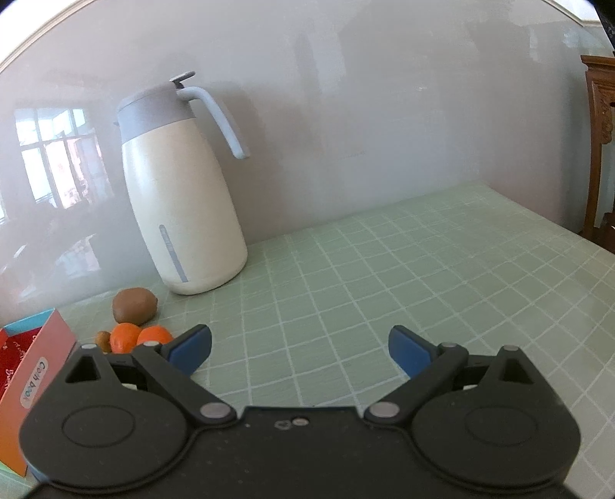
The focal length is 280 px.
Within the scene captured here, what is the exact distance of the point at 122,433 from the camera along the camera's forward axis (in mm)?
42

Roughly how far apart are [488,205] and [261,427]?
0.473 m

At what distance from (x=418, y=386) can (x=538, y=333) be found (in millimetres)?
194

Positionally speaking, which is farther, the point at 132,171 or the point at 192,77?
the point at 192,77

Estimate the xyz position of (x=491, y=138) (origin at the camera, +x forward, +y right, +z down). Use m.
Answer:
(0.451, 0.385, -0.251)

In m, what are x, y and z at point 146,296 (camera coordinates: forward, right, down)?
(0.306, -0.185, 0.042)

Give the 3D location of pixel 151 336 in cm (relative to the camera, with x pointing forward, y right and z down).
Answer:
(23.1, -13.7, 6.8)

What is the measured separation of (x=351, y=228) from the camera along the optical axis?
411mm

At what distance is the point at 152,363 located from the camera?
0.073m

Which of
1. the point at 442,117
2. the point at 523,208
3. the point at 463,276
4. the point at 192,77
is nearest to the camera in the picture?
the point at 463,276

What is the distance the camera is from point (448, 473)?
0.116 feet

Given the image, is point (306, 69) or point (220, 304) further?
point (306, 69)

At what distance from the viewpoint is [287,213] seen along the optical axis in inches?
17.83

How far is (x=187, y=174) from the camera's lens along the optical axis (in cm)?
29.0

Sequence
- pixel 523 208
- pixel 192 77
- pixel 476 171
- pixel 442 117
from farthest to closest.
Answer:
pixel 476 171 > pixel 442 117 > pixel 523 208 > pixel 192 77

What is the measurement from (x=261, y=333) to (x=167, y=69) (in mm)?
394

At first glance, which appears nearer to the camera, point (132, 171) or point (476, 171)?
point (132, 171)

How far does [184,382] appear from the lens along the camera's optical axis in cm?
6.6

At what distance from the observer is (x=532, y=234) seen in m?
0.285

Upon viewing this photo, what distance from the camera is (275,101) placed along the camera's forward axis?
1.232ft

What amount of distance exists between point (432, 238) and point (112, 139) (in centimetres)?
49.0

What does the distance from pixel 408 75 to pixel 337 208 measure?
0.269m

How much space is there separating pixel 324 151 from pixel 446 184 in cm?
24.3
